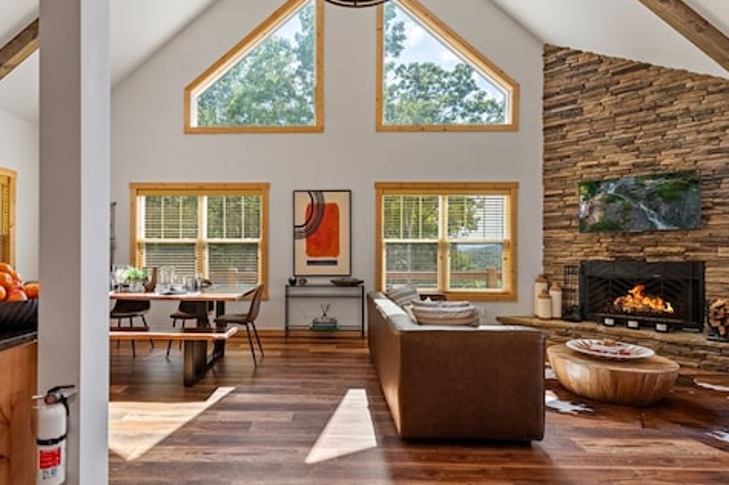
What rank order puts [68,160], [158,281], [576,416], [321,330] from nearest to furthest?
[68,160] → [576,416] → [158,281] → [321,330]

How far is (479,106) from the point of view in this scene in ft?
21.7

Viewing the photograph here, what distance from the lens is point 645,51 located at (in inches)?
222

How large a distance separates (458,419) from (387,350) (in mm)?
704

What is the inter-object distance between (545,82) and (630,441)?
5.05 meters

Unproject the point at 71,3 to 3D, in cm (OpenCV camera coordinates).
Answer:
(-95, -78, 137)

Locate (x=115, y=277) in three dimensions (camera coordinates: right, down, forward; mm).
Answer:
(-2528, 350, 4315)

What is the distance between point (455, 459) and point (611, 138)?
4.98 metres

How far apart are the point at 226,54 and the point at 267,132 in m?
1.29

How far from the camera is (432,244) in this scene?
6567 millimetres

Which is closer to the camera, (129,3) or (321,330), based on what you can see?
(129,3)

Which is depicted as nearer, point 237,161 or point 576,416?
point 576,416

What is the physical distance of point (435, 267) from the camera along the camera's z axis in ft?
21.6

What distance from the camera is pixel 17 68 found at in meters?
4.52

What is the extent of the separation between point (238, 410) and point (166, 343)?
2.69 meters

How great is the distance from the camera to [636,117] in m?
5.93

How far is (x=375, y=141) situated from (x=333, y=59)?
1320mm

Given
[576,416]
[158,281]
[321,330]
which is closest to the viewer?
[576,416]

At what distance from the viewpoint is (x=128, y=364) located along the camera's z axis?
4.43 meters

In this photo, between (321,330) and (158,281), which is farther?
(321,330)

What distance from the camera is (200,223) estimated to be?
20.6 feet

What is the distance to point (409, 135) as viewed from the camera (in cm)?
648

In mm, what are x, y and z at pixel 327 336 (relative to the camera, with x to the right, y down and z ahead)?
(-522, 1278, 6073)
